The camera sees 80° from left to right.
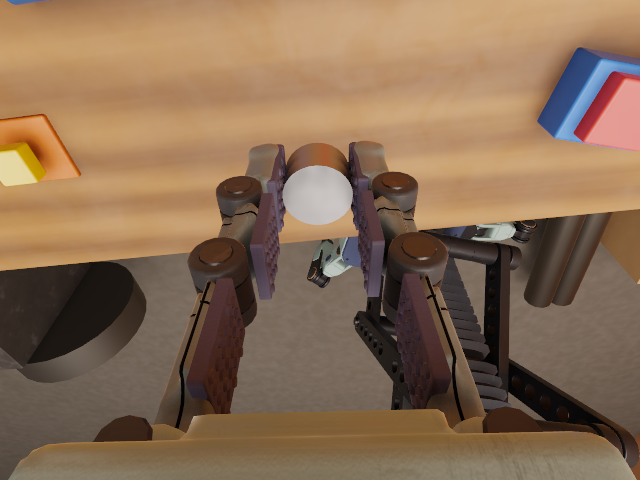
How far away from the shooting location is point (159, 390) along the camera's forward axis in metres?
2.199

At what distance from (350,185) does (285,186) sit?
0.024 meters

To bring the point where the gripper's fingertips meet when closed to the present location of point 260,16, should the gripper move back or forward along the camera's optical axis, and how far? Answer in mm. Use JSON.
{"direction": "forward", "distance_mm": 89}

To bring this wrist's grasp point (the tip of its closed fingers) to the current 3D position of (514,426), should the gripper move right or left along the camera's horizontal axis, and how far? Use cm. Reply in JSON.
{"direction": "right", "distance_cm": 2.8}

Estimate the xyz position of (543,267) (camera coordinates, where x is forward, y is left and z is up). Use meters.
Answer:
(1.356, -0.795, -0.098)

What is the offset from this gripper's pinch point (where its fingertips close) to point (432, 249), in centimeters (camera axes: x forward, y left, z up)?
(-4.4, -2.9, -1.9)

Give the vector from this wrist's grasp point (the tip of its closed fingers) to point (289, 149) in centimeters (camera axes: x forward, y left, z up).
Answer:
(14.5, 2.2, 5.1)

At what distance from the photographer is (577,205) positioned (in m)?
0.317

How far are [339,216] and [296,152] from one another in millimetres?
30

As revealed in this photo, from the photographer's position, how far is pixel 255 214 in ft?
0.366

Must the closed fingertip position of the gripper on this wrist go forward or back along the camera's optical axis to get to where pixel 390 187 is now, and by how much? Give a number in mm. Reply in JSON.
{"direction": "back", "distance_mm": 21}

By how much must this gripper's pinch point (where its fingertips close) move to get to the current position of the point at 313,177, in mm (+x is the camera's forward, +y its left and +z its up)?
(-3, 1, 5)

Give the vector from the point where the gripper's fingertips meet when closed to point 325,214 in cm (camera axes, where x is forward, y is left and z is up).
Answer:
(0.7, -0.3, -0.7)

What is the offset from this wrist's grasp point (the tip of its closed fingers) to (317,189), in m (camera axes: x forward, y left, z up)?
(0.000, 0.000, 0.001)

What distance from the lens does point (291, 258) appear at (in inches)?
60.22

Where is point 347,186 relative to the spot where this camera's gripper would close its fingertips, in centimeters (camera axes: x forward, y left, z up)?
(-0.1, -1.1, 0.2)

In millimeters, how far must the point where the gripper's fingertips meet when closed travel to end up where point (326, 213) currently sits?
10

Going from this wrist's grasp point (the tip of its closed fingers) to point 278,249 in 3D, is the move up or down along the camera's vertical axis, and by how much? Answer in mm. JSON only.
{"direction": "down", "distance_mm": 20}

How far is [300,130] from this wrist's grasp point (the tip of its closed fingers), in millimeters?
150

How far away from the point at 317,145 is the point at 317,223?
0.030m
